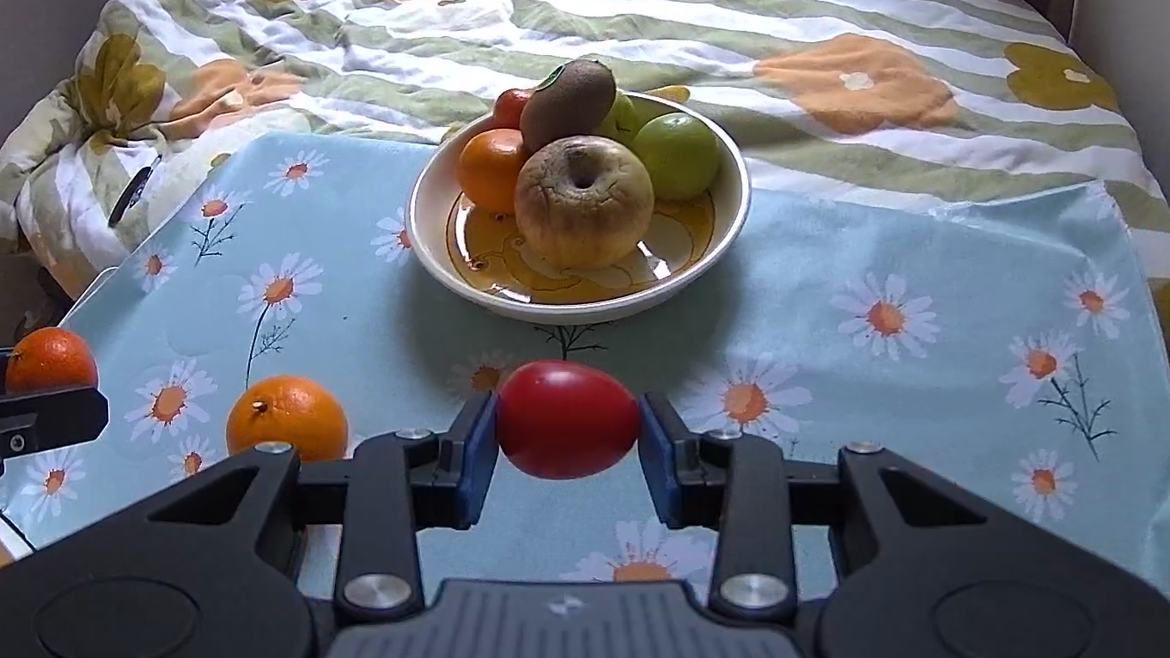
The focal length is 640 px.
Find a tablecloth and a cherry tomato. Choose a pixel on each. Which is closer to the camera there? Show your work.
Tablecloth: at (857, 258), depth ≈ 34.3 cm
Cherry tomato: at (566, 431), depth ≈ 12.6 cm
Compare the depths: 12.6 < 34.3
Closer: cherry tomato
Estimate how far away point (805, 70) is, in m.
0.812
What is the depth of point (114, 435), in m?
0.306
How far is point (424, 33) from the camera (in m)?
1.026
